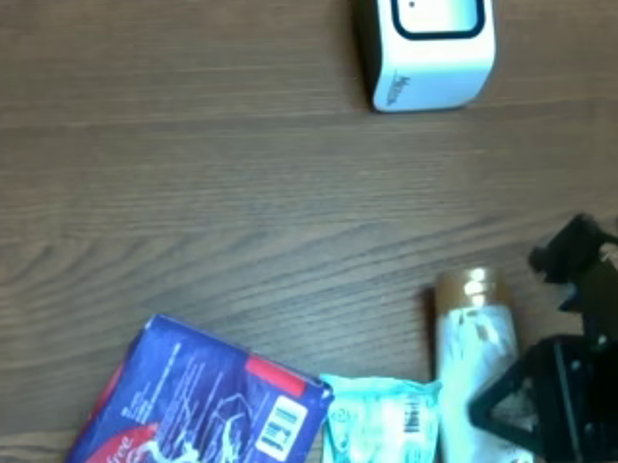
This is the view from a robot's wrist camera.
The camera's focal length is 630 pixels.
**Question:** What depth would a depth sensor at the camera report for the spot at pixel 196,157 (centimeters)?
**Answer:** 46.7

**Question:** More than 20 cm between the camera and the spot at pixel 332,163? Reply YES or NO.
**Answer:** YES

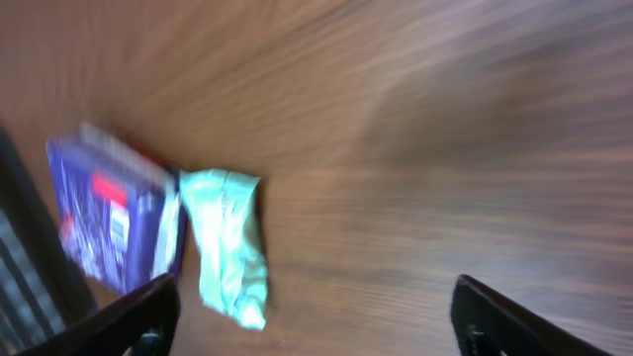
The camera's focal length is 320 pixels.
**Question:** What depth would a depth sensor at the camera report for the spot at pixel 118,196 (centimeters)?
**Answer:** 23.4

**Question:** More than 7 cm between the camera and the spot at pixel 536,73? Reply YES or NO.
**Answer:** YES

